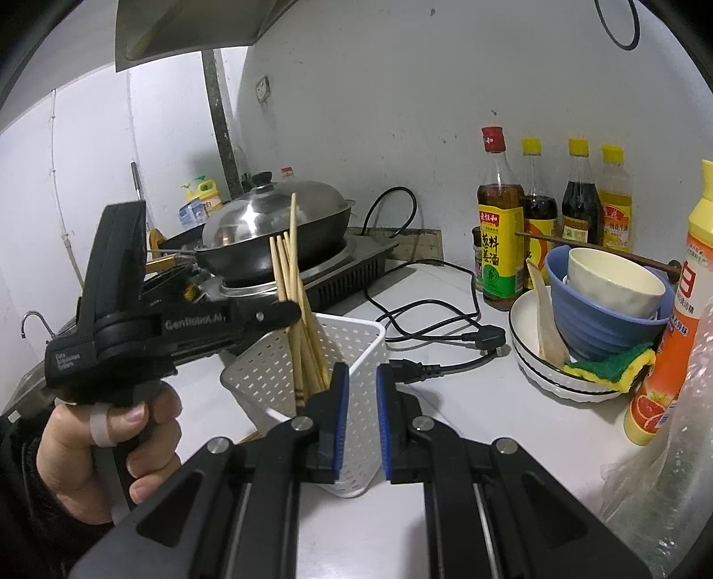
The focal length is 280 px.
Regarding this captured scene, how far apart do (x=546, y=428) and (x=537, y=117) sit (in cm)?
42.9

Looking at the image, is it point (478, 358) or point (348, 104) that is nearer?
point (478, 358)

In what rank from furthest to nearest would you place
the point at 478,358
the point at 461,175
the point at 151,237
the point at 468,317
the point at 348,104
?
the point at 151,237 > the point at 348,104 > the point at 461,175 > the point at 468,317 > the point at 478,358

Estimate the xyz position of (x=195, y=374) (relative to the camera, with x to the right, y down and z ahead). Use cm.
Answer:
(-28.0, 12.9, 38.9)

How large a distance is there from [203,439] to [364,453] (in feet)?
0.720

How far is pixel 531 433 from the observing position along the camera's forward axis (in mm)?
193

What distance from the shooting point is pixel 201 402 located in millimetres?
323

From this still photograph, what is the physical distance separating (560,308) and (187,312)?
293 millimetres

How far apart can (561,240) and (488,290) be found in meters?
0.141

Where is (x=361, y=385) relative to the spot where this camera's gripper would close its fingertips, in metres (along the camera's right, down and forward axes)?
(0.000, 0.020, 0.041)

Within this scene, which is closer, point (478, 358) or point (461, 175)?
point (478, 358)

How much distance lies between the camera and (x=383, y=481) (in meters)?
0.195

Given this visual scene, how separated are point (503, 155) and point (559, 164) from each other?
0.386 feet

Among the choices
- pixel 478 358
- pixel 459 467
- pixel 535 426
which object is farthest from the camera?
pixel 478 358

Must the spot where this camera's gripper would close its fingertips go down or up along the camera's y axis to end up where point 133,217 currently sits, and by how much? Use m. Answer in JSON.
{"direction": "up", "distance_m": 0.085}

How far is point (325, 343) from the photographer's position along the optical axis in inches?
9.63

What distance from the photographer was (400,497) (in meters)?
0.177

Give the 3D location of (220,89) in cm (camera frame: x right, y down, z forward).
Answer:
(-63.1, -94.1, 83.9)

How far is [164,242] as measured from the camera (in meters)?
0.822

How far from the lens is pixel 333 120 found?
1.969ft

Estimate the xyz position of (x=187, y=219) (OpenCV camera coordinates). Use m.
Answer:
(-0.713, -0.323, 0.927)

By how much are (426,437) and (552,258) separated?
271mm

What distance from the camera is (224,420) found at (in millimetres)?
289

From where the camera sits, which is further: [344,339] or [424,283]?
[424,283]

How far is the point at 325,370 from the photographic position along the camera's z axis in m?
0.220

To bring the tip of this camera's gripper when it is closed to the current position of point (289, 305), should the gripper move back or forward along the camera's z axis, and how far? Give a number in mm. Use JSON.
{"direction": "forward", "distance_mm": 75}

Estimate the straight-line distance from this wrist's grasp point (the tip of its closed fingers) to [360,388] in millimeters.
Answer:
46
